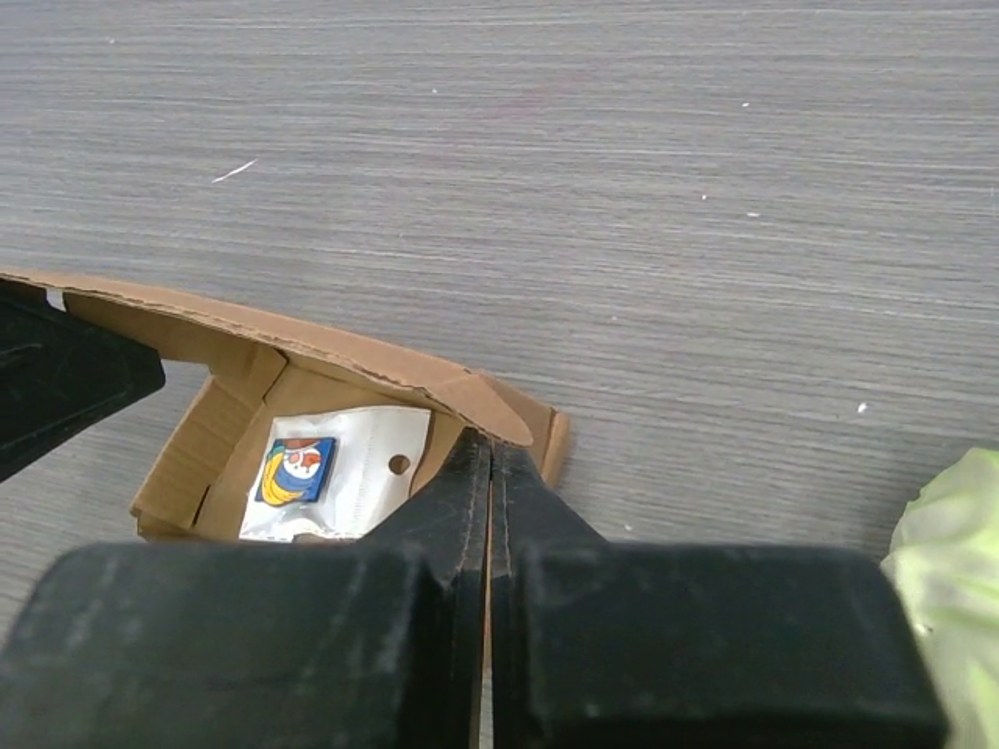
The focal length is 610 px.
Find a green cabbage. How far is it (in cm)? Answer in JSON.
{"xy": [942, 565], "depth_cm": 13.5}
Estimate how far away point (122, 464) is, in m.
0.250
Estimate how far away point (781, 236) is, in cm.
24.4
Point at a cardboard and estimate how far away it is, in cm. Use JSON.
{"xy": [275, 365], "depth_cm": 23.9}
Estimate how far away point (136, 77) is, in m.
0.371
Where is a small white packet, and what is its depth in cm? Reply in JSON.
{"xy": [337, 468], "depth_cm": 22.3}
